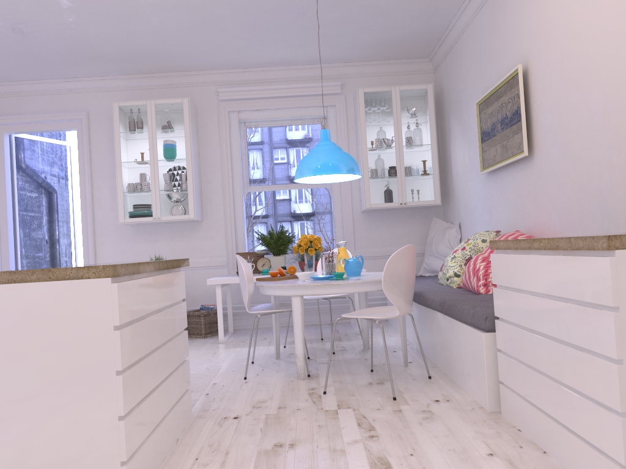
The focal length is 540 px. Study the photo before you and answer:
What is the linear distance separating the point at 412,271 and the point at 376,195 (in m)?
2.67

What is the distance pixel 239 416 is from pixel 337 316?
3.36 m

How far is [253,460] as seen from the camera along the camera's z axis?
2.23 metres

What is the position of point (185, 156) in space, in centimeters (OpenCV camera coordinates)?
(-136, -83, 577)

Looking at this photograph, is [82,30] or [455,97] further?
[455,97]

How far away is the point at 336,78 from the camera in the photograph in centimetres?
621

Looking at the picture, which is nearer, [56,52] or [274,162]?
[56,52]

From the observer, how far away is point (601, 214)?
9.52 feet

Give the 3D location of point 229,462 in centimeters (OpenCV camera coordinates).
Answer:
(-34, 94, 222)

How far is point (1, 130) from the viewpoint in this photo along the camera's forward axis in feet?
20.3

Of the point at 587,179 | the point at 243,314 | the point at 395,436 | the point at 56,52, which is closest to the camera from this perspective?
the point at 395,436

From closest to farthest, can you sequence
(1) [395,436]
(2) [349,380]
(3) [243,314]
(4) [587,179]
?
1. (1) [395,436]
2. (4) [587,179]
3. (2) [349,380]
4. (3) [243,314]

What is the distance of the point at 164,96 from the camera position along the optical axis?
6.18 metres

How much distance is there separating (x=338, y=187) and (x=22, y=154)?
12.5 feet

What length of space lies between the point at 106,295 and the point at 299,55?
4.51 metres

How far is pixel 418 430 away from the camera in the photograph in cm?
246

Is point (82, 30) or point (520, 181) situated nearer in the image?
point (520, 181)

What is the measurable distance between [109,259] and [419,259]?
351 centimetres

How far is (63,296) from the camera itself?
1874mm

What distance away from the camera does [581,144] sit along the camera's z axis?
10.1 feet

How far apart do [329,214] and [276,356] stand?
546cm

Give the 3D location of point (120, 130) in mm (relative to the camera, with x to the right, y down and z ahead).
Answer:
(-2052, -1102, 5766)

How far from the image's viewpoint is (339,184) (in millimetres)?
6216
